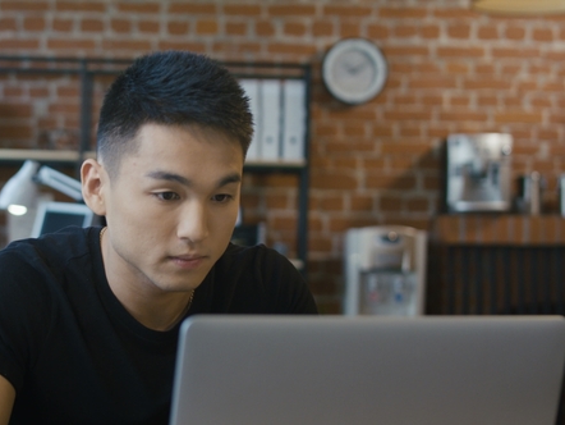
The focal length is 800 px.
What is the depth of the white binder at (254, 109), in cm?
360.2
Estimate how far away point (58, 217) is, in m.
2.63
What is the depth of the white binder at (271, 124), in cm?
361.9
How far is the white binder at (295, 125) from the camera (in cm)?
363.3
